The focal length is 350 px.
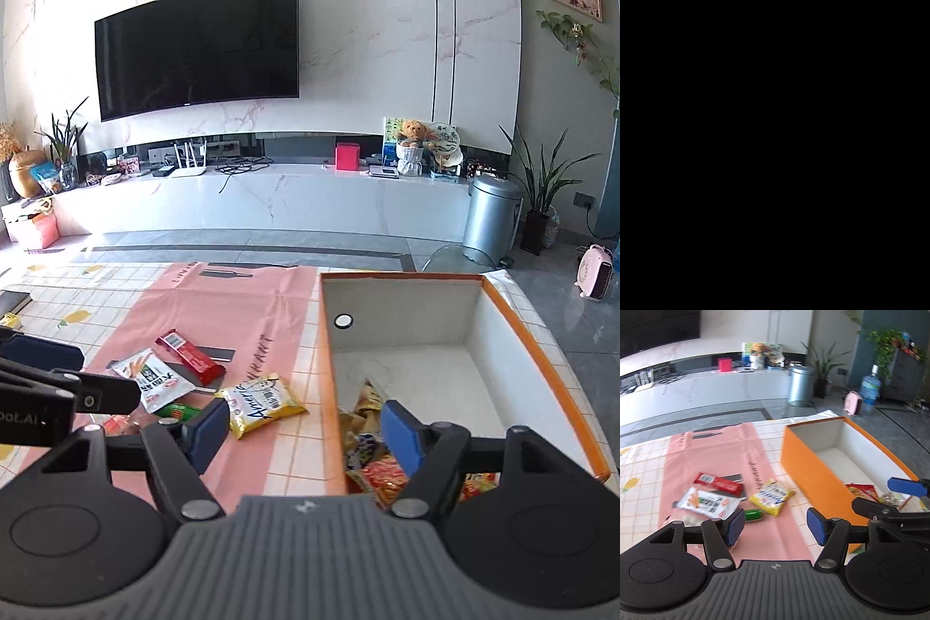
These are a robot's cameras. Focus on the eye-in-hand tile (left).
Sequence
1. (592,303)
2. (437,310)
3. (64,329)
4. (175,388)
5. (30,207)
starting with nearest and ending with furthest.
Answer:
1. (175,388)
2. (437,310)
3. (64,329)
4. (592,303)
5. (30,207)

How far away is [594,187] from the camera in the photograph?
5.417ft

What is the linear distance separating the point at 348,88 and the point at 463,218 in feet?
2.930

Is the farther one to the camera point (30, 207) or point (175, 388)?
point (30, 207)

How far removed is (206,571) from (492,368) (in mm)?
433

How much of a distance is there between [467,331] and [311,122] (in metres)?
1.644

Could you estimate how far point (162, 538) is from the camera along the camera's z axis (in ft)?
0.146

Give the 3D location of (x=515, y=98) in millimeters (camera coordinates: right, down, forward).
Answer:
(1132, -1169, 1473)

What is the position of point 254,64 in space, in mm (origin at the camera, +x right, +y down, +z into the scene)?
(-271, -1235, 1479)

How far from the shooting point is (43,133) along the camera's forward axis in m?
1.694

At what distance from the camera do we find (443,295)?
1.409ft

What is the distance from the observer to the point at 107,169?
6.461ft

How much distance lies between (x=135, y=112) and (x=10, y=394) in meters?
2.147

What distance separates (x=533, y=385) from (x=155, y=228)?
78.90 inches

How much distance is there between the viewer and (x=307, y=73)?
1.564 meters

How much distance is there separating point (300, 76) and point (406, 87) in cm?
55.2

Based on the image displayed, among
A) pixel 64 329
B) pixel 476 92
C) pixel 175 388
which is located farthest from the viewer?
pixel 476 92

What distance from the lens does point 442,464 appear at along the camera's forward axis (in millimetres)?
70

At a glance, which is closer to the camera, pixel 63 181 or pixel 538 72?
pixel 538 72

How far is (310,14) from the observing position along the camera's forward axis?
1360mm

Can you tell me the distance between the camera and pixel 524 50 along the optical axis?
1313mm

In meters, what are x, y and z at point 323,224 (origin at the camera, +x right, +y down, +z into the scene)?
(0.070, -0.437, 1.798)

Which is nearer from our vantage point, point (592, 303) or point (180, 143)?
point (592, 303)
